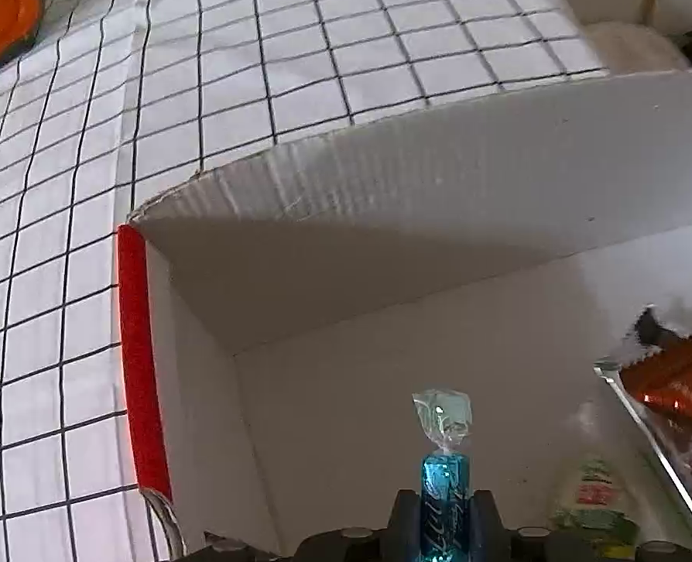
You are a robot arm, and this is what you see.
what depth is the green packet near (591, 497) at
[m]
~0.203 metres.
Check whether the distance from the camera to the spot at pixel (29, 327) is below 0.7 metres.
Yep.
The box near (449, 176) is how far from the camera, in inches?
~8.5 inches.
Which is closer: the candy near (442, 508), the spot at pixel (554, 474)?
The candy near (442, 508).
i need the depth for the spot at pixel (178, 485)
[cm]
~15.4 centimetres.
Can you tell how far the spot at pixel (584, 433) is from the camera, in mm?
~232 millimetres.
